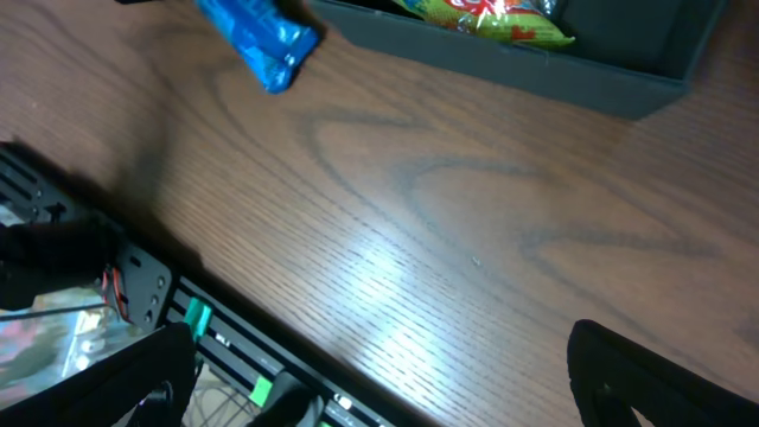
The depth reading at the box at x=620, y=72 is 0.172 m.
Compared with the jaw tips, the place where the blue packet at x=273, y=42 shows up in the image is higher.
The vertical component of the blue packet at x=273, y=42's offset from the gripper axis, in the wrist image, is 0.067 m up.
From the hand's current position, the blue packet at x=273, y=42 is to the left.
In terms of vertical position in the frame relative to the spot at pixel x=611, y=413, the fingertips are further up.
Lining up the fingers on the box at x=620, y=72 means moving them 0.110 m to the right and 0.057 m up.
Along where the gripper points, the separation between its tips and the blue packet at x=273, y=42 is 0.266 m.
